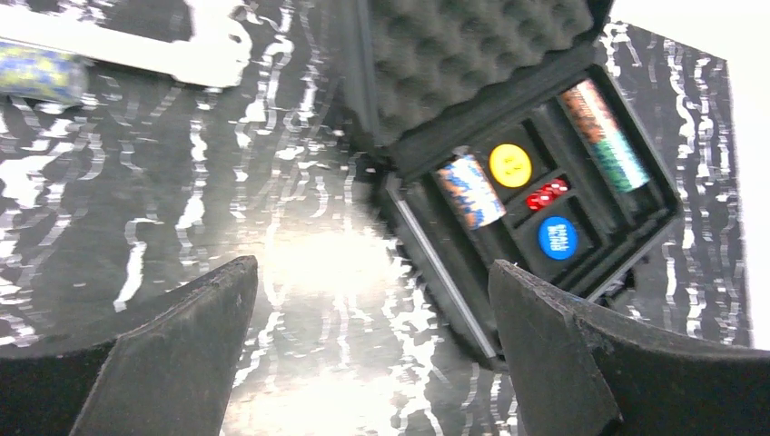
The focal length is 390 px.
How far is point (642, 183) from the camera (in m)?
0.443
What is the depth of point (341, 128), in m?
0.393
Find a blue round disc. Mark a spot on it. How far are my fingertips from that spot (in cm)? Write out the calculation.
Where the fingertips would meet: at (371, 268), depth ≈ 14.9 cm
Blue round disc: at (557, 235), depth ≈ 43.8 cm
Ahead = object depth - fingertip depth = 43.8 - 14.9 = 28.9 cm
Right of the fingertips ≈ 20.3 cm
Down from the fingertips ≈ -0.2 cm
Straight-line distance = √(ahead² + right² + down²) = √(28.9² + 20.3² + (-0.2)²) = 35.3 cm
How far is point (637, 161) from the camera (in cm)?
46.3
